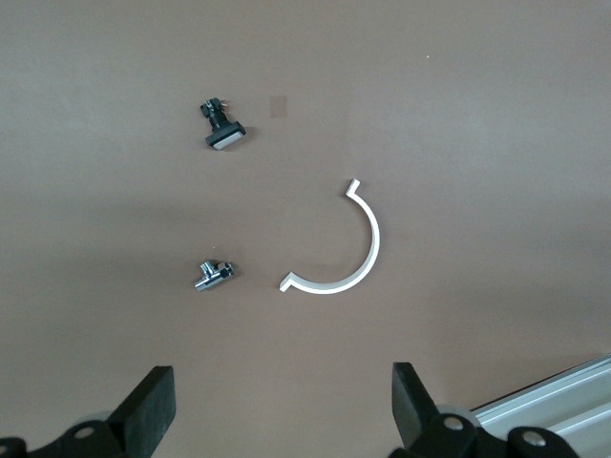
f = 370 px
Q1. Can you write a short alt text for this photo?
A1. A white curved strip and two small fittings lie on a plain brownish-grey surface, with black gripper fingers at the bottom edge.

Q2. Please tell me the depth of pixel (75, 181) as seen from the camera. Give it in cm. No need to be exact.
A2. 53 centimeters

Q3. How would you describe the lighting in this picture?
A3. Soft and fairly dim, with faint shadows

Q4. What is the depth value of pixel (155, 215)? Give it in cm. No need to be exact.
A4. 54 centimeters

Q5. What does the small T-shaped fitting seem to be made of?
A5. It seems to be made of shiny, silver-coloured metal.

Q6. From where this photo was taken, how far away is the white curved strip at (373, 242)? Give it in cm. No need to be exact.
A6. 54 centimeters

